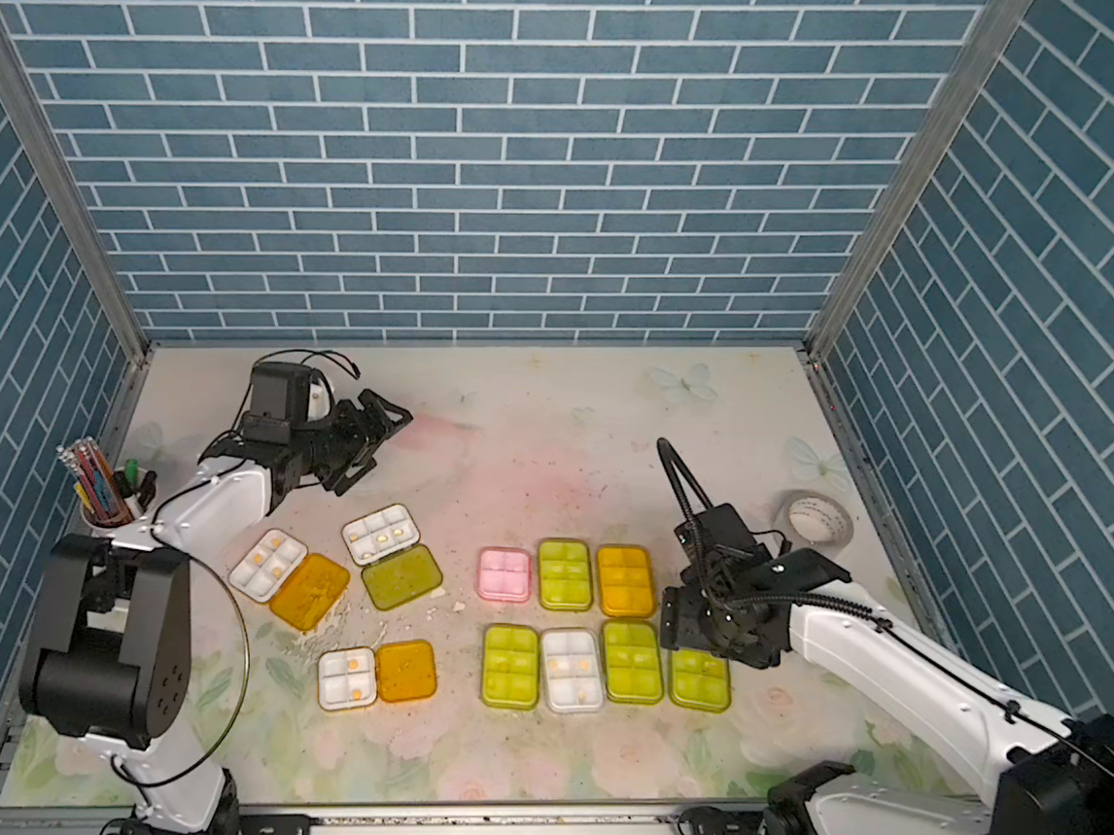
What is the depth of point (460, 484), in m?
1.062
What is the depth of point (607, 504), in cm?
104.3
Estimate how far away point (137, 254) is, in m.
1.123
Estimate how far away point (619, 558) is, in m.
0.970
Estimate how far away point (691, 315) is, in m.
1.233
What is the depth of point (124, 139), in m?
0.979
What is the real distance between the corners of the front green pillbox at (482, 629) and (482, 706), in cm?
8.9
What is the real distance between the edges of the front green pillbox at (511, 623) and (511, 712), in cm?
10.4
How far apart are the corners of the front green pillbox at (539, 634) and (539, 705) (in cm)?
8.5
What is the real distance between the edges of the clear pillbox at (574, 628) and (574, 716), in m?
0.105
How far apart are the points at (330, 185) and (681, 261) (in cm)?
55.9
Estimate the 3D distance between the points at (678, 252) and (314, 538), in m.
0.705
